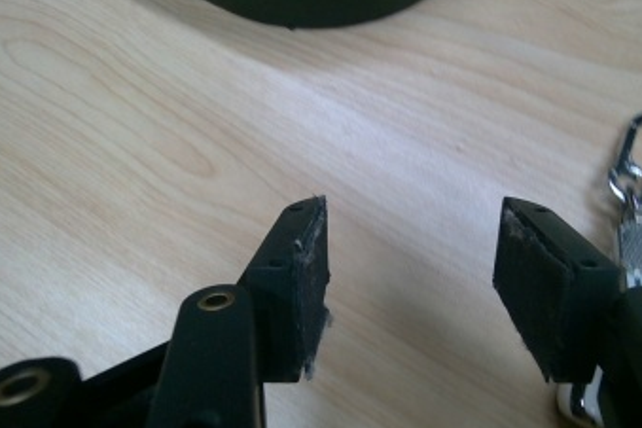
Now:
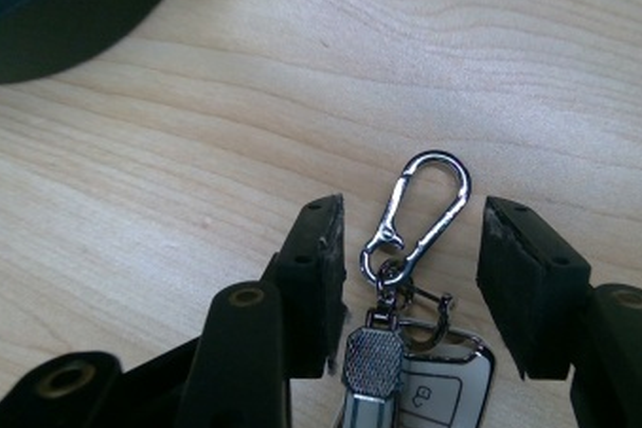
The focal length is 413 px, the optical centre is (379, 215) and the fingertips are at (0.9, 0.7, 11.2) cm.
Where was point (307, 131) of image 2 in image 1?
[546, 90]
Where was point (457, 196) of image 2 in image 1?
out of view
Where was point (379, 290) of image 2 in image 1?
[633, 203]
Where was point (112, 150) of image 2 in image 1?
[386, 84]
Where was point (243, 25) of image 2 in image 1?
[495, 15]
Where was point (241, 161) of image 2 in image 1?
[491, 105]
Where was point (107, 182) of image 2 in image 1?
[377, 106]
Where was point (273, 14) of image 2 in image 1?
[518, 10]
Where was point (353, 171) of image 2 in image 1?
[582, 122]
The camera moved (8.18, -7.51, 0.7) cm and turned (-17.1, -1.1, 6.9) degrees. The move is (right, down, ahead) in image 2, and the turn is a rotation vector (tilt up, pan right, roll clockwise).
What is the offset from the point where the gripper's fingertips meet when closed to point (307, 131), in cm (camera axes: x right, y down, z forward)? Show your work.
In image 1: (546, 90)
Lens distortion: small
With the camera's turn undone = (546, 90) rotated by (17.1, 1.1, -6.9) degrees = (556, -89)
Disparity in x = 556 - 307 = 249 px
Pixels from centre = 556 - 379 = 177 px
Depth = (focal length * move right - pixels from centre * move ahead) / disparity = (413 * 8.18 - 177 * 0.7) / 249 = (3378.34 - 123.9) / 249 = 3254.44 / 249 = 13.1 cm
Right of the camera = (x - centre x) * depth / focal length = (307 - 379) * 13.1 / 413 = -2.3 cm
Down from the camera = (y - centre y) * depth / focal length = (131 - 215) * 13.1 / 413 = -2.7 cm
From the fingertips = (right, down, depth) - fingertips = (-2.3, -2.7, 13.1) - (0.9, 0.7, 11.2) = (-3.2, -3.4, 1.9) cm
Is that point where the fingertips would close? no
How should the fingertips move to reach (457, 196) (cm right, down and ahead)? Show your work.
In image 1: out of view, so can't triangulate
Depth by eye ~ 12.8 cm
Right of the camera = (x - centre x) * depth / focal length = (457 - 379) * 12.8 / 413 = 2.4 cm
Down from the camera = (y - centre y) * depth / focal length = (196 - 215) * 12.8 / 413 = -0.6 cm
From the fingertips = (right, down, depth) - fingertips = (2.4, -0.6, 12.8) - (0.9, 0.7, 11.2) = (1.5, -1.3, 1.6) cm
Is that point where the fingertips would close? no
